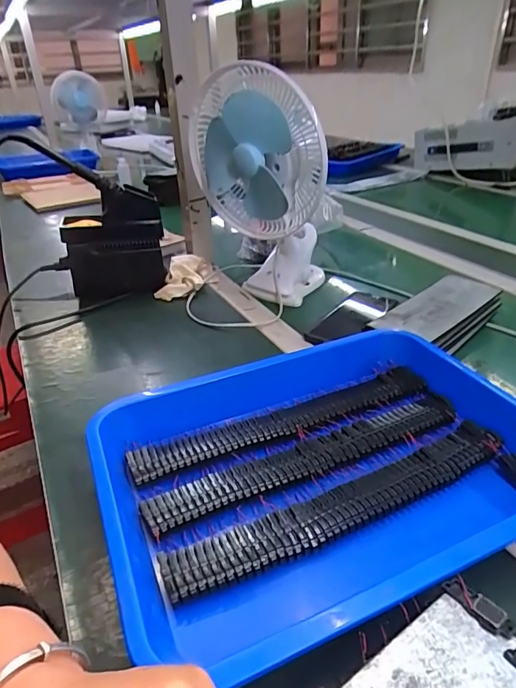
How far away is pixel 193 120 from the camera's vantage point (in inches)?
24.74

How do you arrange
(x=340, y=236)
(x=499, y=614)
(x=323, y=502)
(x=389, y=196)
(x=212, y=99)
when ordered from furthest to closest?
(x=389, y=196) > (x=340, y=236) > (x=212, y=99) > (x=323, y=502) > (x=499, y=614)

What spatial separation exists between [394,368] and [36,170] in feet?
6.068

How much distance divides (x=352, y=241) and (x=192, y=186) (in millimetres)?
338

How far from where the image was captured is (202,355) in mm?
623

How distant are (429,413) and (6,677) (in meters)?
0.379

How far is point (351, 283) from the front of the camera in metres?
0.787

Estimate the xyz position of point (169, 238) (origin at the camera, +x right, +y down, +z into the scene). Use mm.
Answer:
(-183, -219, 961)

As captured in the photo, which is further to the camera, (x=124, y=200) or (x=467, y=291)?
(x=124, y=200)

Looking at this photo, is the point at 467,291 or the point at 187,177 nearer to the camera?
the point at 467,291

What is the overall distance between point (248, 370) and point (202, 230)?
1.406ft

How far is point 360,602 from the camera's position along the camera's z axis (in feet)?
0.878

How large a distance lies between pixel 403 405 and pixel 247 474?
0.585ft

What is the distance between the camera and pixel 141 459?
0.409 m

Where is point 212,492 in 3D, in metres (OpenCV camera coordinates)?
(-0.036, 0.119, 0.372)

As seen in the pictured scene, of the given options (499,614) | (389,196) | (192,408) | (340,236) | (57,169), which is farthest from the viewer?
(57,169)

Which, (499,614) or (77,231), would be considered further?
(77,231)

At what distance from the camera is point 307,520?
348 mm

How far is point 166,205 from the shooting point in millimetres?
1281

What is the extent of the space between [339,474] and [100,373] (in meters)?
0.321

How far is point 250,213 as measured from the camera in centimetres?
71.2

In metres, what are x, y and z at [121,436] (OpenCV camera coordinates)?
(-0.125, 0.085, 0.426)

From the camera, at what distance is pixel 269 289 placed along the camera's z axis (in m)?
0.728
